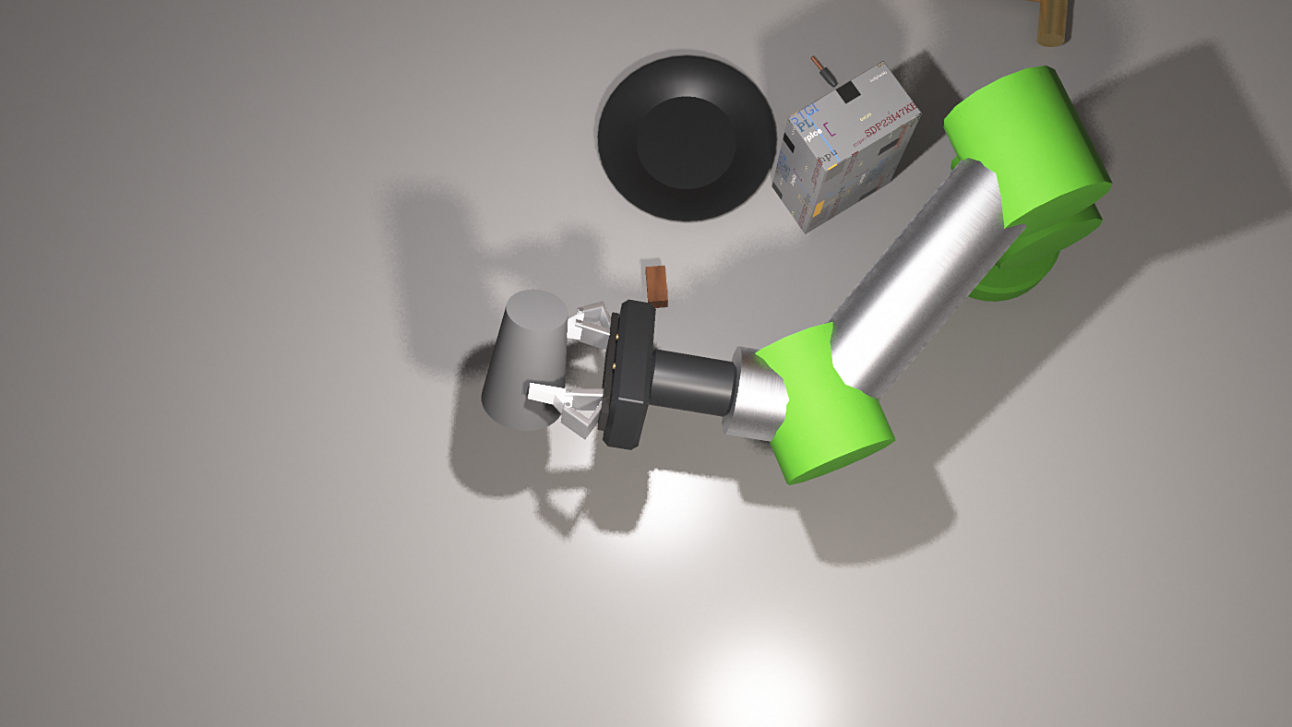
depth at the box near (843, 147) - 1.1 meters
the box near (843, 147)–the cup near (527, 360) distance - 0.3 meters
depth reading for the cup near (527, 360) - 1.0 meters
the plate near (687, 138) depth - 1.3 meters
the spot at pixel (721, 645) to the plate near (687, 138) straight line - 0.5 meters
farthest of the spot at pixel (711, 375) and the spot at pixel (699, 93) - the spot at pixel (699, 93)
